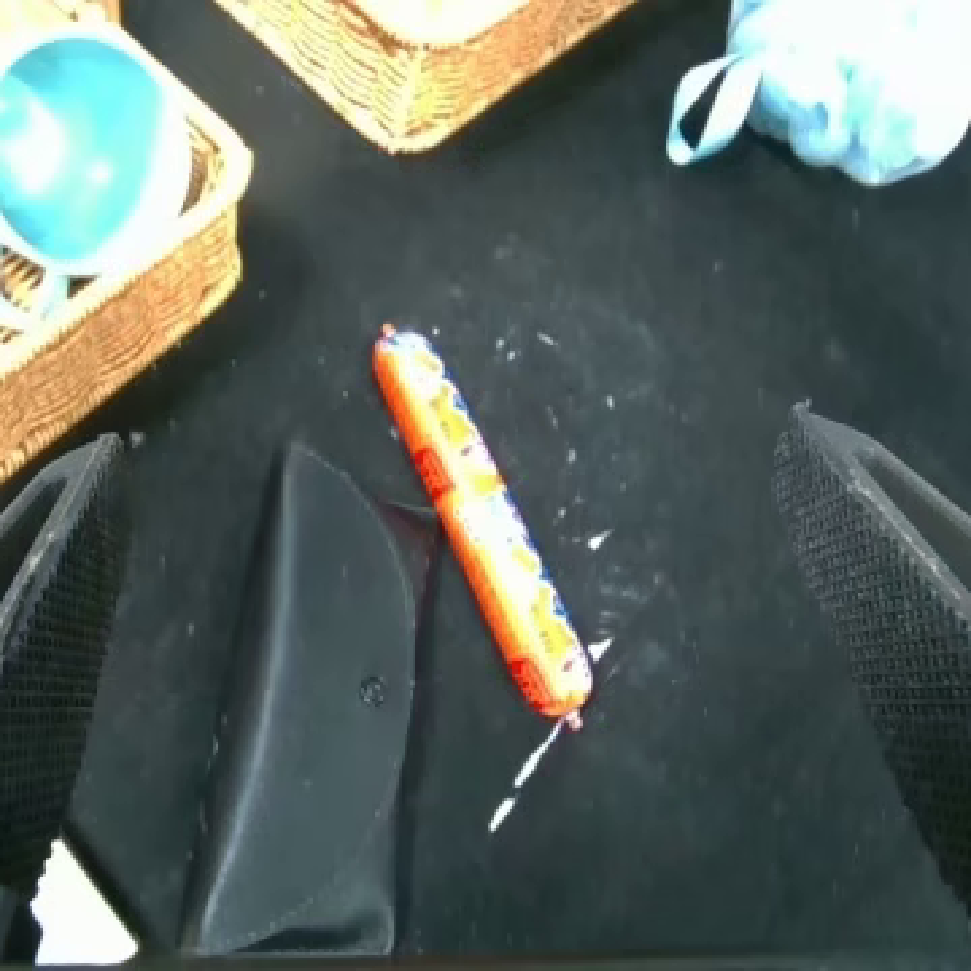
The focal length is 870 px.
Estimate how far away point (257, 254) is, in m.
0.390
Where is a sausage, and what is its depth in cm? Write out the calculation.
Position in the image: (481, 527)
Endpoints: (448, 541), (517, 509)
Span in the image = √((517 - 448)² + (541 - 509)²) = 76 px
Real span ≈ 2.9 cm
Depth = focal length · real span / span in the image = 870 · 2.9 / 76 = 33.2 cm
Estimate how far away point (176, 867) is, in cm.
29.1
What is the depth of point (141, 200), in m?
0.307
